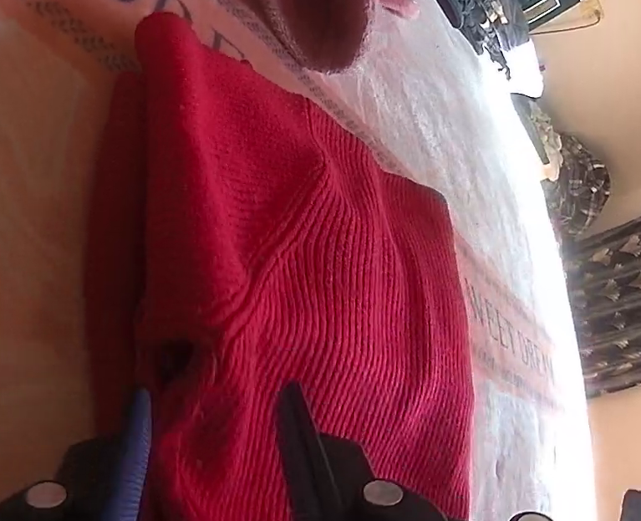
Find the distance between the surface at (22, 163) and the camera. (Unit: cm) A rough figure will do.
15
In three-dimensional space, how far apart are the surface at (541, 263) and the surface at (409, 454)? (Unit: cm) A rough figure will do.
75
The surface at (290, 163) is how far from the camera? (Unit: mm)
215
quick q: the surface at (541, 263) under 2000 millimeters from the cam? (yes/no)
yes
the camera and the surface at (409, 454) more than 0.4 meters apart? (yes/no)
no
